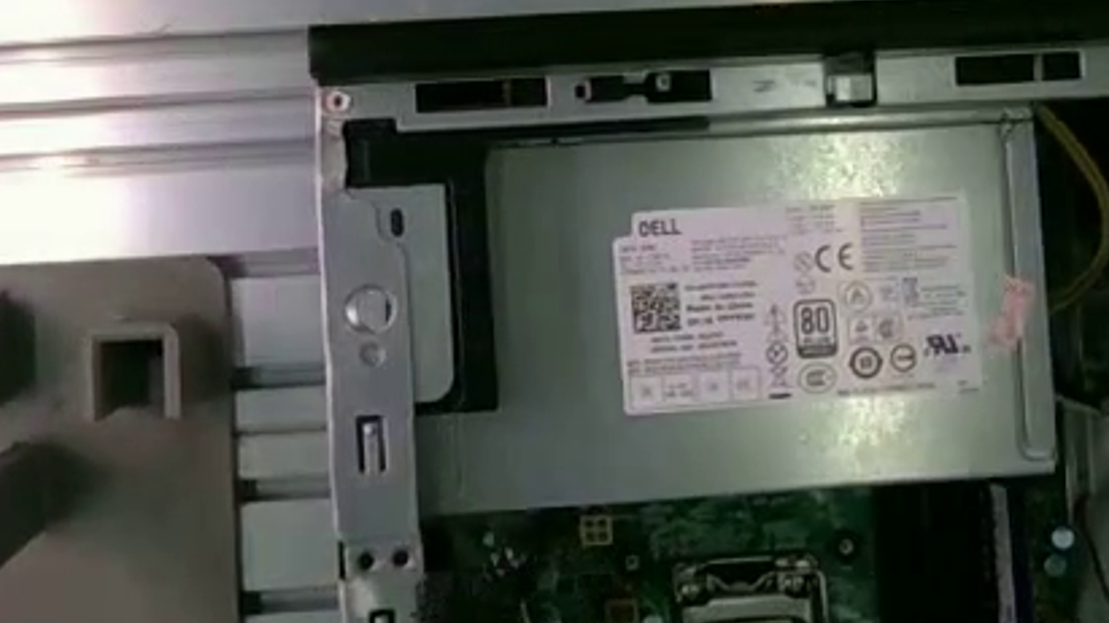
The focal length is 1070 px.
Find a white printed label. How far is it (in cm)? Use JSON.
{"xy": [751, 306], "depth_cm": 22.7}
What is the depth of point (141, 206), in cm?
37.9
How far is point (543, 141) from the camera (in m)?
0.225
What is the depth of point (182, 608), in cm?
36.9
